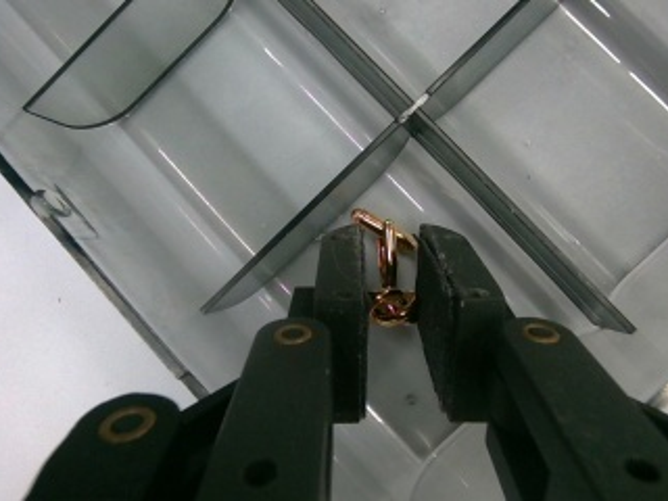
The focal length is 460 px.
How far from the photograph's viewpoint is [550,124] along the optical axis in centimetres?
10.6

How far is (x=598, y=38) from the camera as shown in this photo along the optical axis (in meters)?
0.104

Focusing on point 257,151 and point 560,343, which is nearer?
point 560,343

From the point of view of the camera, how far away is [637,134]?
10.2cm

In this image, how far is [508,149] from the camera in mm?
107

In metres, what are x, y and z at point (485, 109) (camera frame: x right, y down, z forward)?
(0.037, -0.034, 0.108)

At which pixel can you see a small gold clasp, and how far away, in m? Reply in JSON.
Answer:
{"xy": [389, 274], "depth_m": 0.095}

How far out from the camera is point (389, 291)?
93 mm

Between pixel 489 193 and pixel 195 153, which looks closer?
pixel 489 193

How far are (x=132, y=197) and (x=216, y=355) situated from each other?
0.047 metres

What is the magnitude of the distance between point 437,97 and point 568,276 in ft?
0.156

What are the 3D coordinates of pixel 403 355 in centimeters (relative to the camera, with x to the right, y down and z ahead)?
(1.7, 2.6, 11.0)

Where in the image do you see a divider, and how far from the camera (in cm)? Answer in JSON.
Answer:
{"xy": [489, 195], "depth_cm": 9.6}

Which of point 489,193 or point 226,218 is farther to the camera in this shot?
point 226,218

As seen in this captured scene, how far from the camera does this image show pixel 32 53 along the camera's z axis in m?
0.129

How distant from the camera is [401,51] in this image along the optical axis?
0.112 meters

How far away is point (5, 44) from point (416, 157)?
0.388 feet

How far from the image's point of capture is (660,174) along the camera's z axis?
0.101m

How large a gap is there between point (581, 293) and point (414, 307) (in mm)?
37
